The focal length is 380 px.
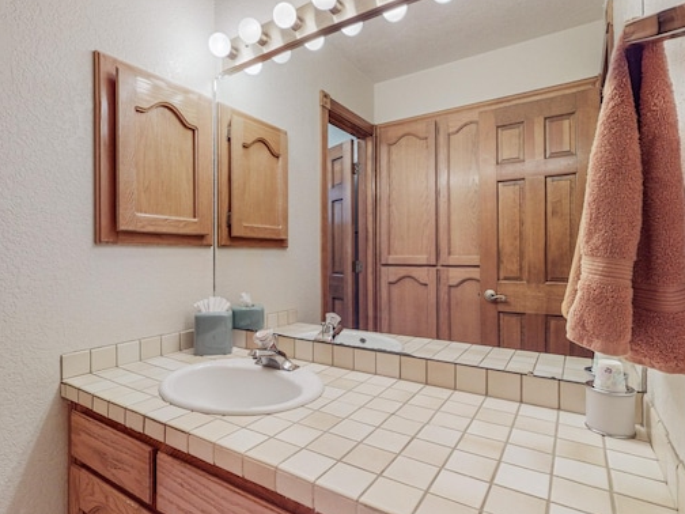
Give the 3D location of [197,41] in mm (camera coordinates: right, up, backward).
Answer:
(-554, 824, -1434)

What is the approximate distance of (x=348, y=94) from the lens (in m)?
1.23

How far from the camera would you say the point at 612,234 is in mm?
391

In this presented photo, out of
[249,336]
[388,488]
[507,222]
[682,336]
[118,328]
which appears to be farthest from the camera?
[249,336]

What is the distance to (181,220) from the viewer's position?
4.45 feet

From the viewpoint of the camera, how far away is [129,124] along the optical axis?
1186 mm

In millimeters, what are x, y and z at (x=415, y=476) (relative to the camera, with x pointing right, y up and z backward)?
(112, -339, -586)

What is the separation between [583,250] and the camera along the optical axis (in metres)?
0.42

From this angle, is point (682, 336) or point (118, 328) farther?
point (118, 328)

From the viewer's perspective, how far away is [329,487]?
56cm

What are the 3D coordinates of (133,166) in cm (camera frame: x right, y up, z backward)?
(-67, 29, -120)

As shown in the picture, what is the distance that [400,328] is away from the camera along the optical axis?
3.65 feet

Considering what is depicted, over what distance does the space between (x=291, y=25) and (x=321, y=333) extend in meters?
1.09

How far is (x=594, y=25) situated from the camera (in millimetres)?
834

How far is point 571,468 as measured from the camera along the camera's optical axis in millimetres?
626

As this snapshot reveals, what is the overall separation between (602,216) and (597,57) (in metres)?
0.66

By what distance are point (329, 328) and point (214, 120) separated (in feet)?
3.11

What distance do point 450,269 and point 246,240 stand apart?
850mm

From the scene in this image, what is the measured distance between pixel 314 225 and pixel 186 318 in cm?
58

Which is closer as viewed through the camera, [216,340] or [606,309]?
[606,309]

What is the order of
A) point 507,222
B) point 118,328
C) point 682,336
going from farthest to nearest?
point 118,328, point 507,222, point 682,336

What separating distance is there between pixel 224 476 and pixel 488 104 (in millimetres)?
1010

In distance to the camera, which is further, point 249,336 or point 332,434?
point 249,336
